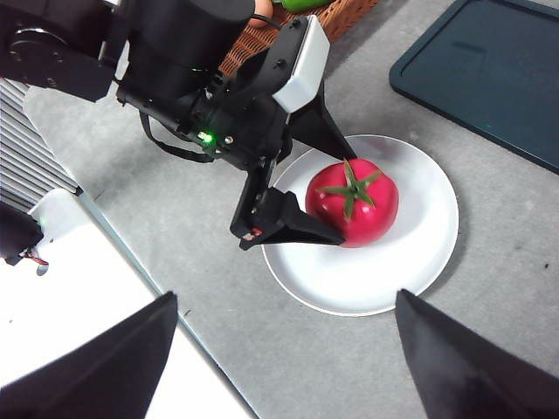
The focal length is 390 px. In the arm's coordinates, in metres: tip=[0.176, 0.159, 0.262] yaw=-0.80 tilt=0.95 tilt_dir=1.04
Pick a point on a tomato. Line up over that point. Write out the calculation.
Tomato: pixel (355, 202)
Where the gripper would land: (389, 388)
Offset right in the image ≈ -0.003 m
Offset up in the image ≈ 0.134 m
Image right, in the arm's axes = (cos(yaw), sin(yaw)) = (cos(-0.80), sin(-0.80)) = (0.697, -0.717)
Image up, in the arm's axes = (-sin(yaw), cos(yaw)) = (0.717, 0.697)
Move = offset right × image right + offset up × image up = -0.003 × (0.697, -0.717) + 0.134 × (0.717, 0.697) = (0.094, 0.096) m
New position = tip + move = (0.176, 0.159) + (0.094, 0.096) = (0.270, 0.255) m
Length of the move = √(0.094² + 0.096²) = 0.134 m
Lined up before moving (within 0.02 m)? 0.134 ≥ 0.02, so no
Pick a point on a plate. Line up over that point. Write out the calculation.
Plate: pixel (420, 253)
Where the gripper would land: (389, 388)
Offset right in the image ≈ 0.042 m
Offset up in the image ≈ 0.107 m
Image right, in the arm's axes = (cos(yaw), sin(yaw)) = (cos(-0.80), sin(-0.80)) = (0.697, -0.717)
Image up, in the arm's axes = (-sin(yaw), cos(yaw)) = (0.717, 0.697)
Move = offset right × image right + offset up × image up = 0.042 × (0.697, -0.717) + 0.107 × (0.717, 0.697) = (0.106, 0.044) m
New position = tip + move = (0.176, 0.159) + (0.106, 0.044) = (0.282, 0.203) m
Length of the move = √(0.106² + 0.044²) = 0.115 m
Lined up before moving (within 0.02 m)? 0.115 ≥ 0.02, so no
